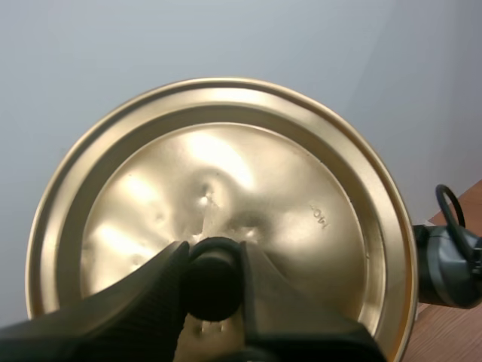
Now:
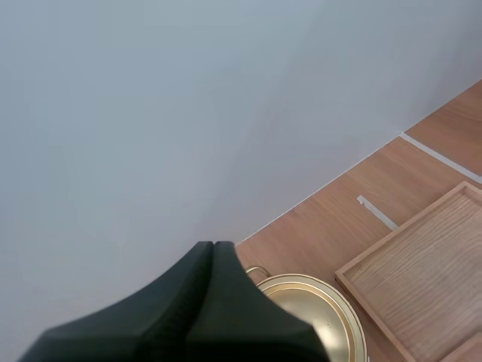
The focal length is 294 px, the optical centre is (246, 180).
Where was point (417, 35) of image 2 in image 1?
[408, 151]
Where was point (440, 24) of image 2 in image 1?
[425, 141]
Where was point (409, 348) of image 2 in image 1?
out of view
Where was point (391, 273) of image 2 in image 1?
[426, 343]
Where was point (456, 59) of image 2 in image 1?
[454, 161]
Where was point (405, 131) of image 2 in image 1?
[428, 219]
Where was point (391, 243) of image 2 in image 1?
[423, 316]
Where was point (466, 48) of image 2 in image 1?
[459, 152]
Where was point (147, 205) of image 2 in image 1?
hidden
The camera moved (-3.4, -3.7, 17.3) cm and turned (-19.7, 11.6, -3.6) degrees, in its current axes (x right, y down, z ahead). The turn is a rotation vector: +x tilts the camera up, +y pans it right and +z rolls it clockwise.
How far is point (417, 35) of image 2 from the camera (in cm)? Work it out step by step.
In image 1: (408, 151)
Lens distortion: small
Corrected for the turn = (408, 151) rotated by (19.7, -11.6, 3.6) degrees = (352, 57)
Shift in x = 352 − 417 = -65 px
Pixels from centre = 352 − 246 = 106 px
Depth = (focal length × move right − pixels from centre × move ahead) / shift = (294 × (-3.4) − 106 × 17.3) / (-65) = (-999.6 − 1833.8) / (-65) = -2833.4 / (-65) = 43.6 cm
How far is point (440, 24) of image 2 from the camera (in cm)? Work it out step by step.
In image 1: (425, 141)
Lens distortion: small
Corrected for the turn = (425, 141) rotated by (19.7, -11.6, 3.6) degrees = (369, 49)
Shift in x = 369 − 440 = -71 px
Pixels from centre = 369 − 246 = 123 px
Depth = (focal length × move right − pixels from centre × move ahead) / shift = (294 × (-3.4) − 123 × 17.3) / (-71) = (-999.6 − 2127.9) / (-71) = -3127.5 / (-71) = 44.0 cm
